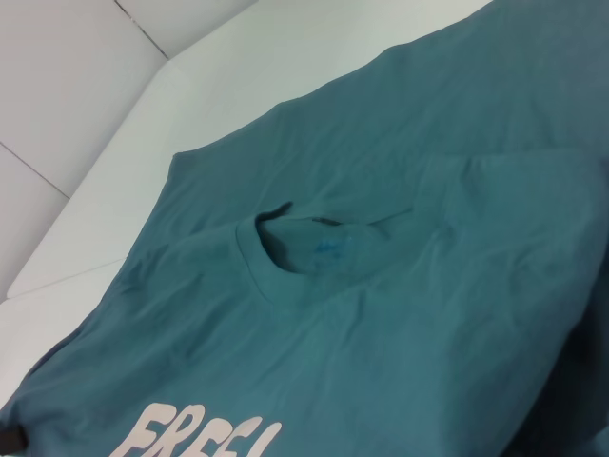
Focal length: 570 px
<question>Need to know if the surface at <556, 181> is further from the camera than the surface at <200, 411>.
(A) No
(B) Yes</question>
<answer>(A) No</answer>
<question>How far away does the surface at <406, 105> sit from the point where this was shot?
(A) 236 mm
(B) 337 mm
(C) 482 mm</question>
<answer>(C) 482 mm</answer>
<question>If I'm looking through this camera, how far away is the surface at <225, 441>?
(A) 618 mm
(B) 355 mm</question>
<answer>(B) 355 mm</answer>
